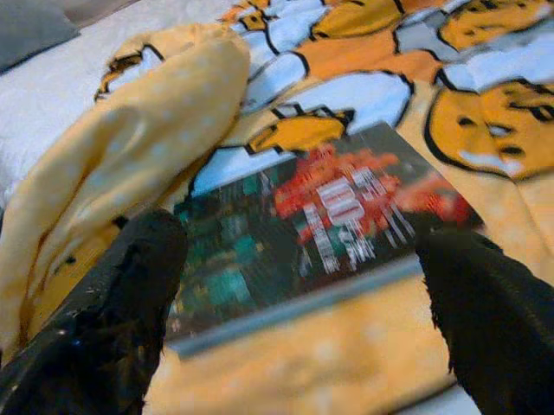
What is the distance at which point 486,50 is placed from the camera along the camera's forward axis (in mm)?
338

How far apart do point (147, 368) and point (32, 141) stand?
2.202 ft

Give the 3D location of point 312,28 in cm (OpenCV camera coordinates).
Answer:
(4.6, -24.3, 48.3)

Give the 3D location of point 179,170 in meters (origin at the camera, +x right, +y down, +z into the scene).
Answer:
(-0.086, -0.030, 0.305)

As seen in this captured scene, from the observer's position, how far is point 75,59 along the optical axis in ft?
2.903

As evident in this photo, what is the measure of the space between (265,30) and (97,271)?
19.67 inches

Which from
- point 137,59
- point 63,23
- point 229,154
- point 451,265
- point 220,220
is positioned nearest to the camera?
point 451,265

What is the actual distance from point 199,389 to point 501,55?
1.210 ft

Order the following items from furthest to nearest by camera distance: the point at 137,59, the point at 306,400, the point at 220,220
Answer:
the point at 137,59, the point at 220,220, the point at 306,400

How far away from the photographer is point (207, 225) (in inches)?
10.95

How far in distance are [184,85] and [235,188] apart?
0.102 meters

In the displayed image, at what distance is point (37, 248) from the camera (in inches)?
9.83

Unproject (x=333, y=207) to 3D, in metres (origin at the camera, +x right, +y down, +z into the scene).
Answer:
(0.038, 0.001, 0.242)

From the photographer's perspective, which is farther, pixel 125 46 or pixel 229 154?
pixel 125 46

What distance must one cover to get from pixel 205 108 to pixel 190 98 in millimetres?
16

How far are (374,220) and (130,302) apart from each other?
0.176 m

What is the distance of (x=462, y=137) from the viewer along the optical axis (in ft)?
0.863

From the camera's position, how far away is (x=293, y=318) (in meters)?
0.204

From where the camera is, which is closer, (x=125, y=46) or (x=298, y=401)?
(x=298, y=401)

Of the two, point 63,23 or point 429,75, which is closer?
point 429,75

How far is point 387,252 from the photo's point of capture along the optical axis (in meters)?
0.199

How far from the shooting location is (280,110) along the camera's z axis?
36.6 cm

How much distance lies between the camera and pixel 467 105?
0.934 ft
